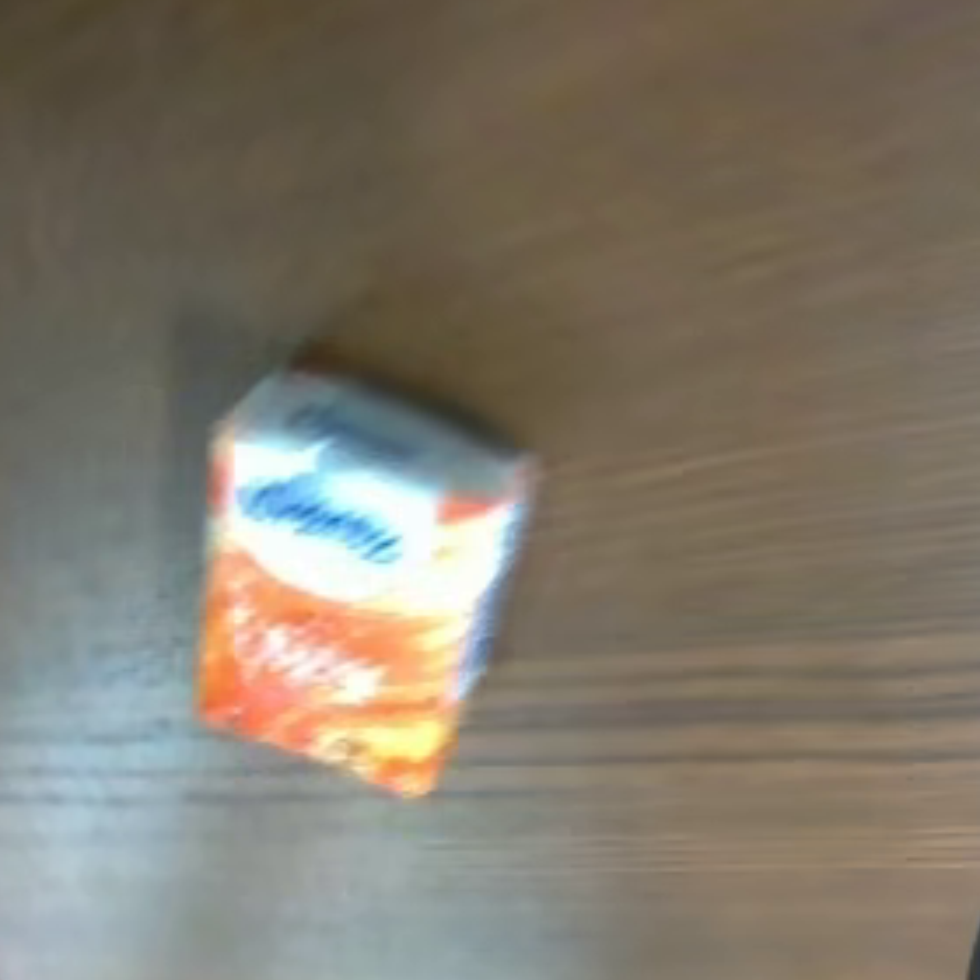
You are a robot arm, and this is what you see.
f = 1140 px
estimated width of the orange tissue pack at (369, 498)	0.055 m
the orange tissue pack at (369, 498) depth	0.200 m
